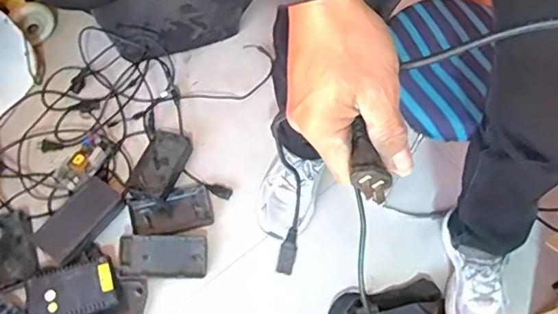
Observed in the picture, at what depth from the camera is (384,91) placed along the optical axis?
33.4 centimetres

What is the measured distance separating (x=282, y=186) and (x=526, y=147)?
0.483 meters

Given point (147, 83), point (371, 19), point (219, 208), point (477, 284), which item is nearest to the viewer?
point (371, 19)

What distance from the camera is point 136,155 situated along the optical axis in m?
1.091

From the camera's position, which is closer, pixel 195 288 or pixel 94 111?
pixel 195 288

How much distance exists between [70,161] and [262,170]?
0.391 meters

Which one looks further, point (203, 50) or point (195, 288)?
point (203, 50)

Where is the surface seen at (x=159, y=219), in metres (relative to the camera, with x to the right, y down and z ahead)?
(-0.241, 0.127, 1.066)

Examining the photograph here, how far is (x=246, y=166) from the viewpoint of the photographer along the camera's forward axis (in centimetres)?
112.4

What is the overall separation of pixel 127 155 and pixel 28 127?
234mm

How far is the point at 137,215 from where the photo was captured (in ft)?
3.497

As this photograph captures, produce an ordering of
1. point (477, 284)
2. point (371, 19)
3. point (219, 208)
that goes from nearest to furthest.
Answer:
point (371, 19)
point (477, 284)
point (219, 208)

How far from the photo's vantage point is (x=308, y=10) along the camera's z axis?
1.100 feet

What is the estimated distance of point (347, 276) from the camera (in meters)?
1.050

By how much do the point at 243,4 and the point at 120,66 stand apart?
30.8 cm

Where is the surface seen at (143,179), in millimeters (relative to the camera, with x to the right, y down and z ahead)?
(-274, 46, 1068)

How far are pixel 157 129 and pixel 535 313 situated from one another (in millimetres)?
843

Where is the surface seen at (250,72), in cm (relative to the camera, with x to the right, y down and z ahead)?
(-6.6, -19.7, 122.6)

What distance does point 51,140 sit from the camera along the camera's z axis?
3.630 feet

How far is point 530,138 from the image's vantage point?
2.187ft

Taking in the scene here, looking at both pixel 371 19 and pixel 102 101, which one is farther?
pixel 102 101

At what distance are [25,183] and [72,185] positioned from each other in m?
0.106

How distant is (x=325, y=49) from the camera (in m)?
0.332
